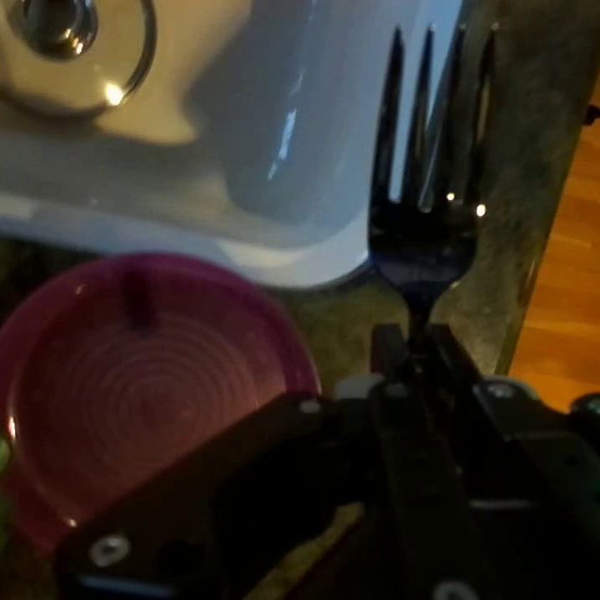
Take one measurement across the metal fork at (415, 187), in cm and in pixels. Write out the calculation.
True size ≈ 2.7 cm
Endpoints: (371, 185), (477, 190)
Size in pixels = √((477 - 371)² + (190 - 185)²) = 106 px
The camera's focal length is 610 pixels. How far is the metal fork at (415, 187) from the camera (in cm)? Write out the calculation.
Depth = focal length × true size / size in pixels = 610 × 2.7 / 106 = 15.5 cm
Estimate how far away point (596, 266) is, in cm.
137.2
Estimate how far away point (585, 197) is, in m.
1.34
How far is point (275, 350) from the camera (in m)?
0.35
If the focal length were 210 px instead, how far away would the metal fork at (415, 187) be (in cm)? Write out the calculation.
Depth = focal length × true size / size in pixels = 210 × 2.7 / 106 = 5.3 cm
